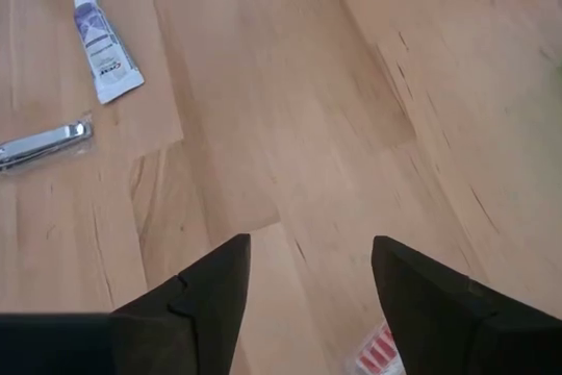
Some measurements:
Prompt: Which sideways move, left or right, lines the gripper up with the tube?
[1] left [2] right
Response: 1

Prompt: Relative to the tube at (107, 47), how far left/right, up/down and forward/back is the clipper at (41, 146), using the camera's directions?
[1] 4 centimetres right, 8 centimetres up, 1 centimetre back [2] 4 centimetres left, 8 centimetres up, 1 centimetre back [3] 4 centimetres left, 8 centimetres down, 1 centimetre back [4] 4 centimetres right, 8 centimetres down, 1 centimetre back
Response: 3

